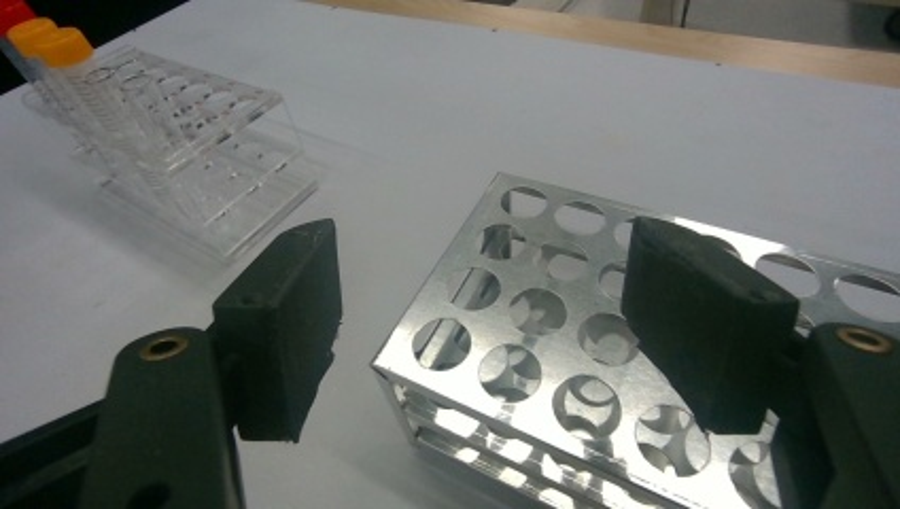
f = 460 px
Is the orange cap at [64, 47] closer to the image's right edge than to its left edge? no
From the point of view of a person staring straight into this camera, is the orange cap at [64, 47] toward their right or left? right
